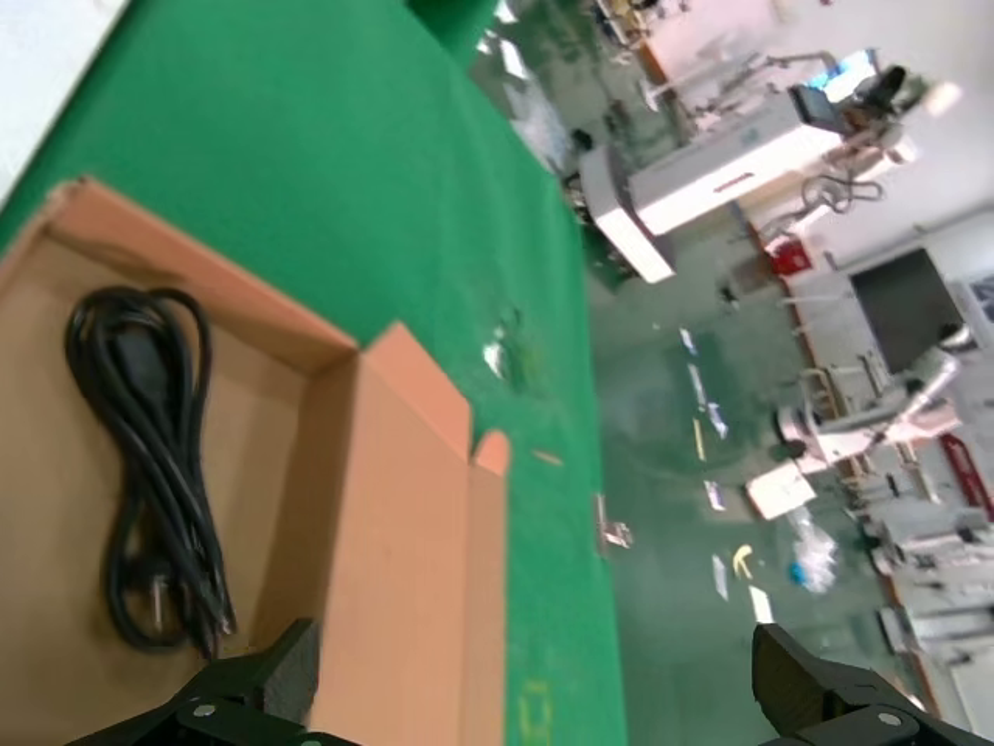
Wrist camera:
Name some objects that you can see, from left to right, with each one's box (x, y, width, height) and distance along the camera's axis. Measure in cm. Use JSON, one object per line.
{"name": "open cardboard box", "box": [0, 180, 509, 566], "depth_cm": 35.5}
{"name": "black power cable", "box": [64, 286, 172, 373], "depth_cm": 31.3}
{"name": "red box", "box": [770, 239, 42, 38], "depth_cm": 735.2}
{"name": "clear plastic bag", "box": [787, 507, 50, 87], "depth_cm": 451.0}
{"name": "black monitor", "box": [789, 85, 62, 50], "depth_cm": 274.3}
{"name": "black monitor", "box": [851, 249, 113, 124], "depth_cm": 642.7}

